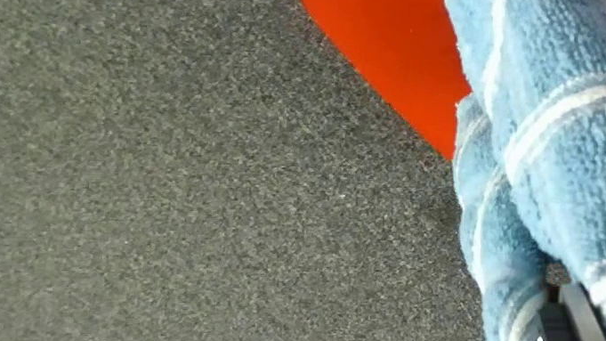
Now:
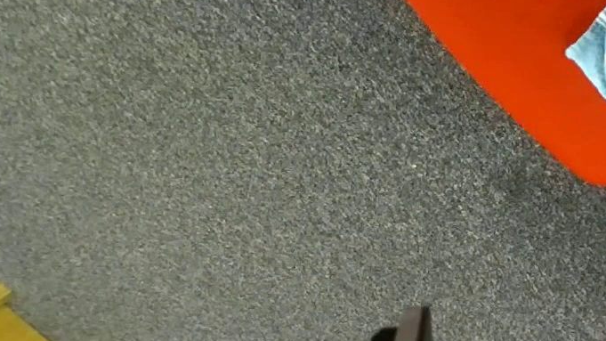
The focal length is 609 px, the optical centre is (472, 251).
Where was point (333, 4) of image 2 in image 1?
[253, 34]
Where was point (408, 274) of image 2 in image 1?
[339, 306]
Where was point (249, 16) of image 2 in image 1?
[164, 45]
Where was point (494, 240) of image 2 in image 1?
[427, 270]
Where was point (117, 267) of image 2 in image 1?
[21, 308]
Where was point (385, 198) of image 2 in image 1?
[314, 230]
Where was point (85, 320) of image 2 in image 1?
out of view
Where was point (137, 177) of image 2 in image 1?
[43, 212]
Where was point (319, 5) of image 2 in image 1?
[238, 35]
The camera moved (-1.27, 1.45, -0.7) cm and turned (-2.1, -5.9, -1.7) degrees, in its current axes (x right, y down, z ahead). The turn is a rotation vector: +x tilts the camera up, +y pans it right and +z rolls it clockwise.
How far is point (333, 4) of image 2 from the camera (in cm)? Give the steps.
In image 1: (253, 34)
Lens distortion: small
Without the rotation = (253, 34) rotated by (2.1, 5.9, 1.7) degrees = (326, 10)
Shift in x = 326 - 333 = -7 px, too small to triangulate
Depth ≈ 124.8 cm
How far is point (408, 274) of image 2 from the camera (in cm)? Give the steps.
In image 1: (339, 306)
Lens distortion: small
Without the rotation = (339, 306) rotated by (2.1, 5.9, 1.7) degrees = (403, 280)
Shift in y = 280 - 274 = 6 px, too small to triangulate
Depth ≈ 158.3 cm
